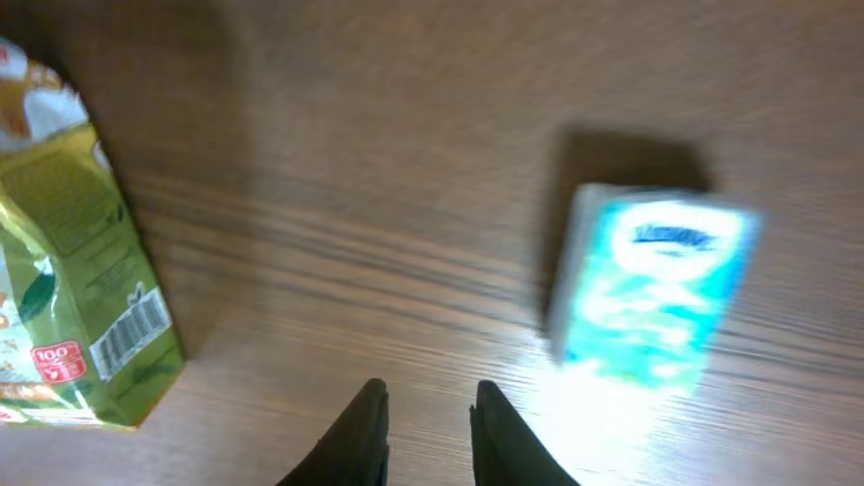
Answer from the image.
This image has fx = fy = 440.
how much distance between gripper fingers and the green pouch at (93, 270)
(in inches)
about 5 in
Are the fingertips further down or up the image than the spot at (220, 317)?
down
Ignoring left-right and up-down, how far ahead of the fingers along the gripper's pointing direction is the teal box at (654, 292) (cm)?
about 6 cm
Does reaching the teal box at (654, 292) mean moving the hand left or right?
right
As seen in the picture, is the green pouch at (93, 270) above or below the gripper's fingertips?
above
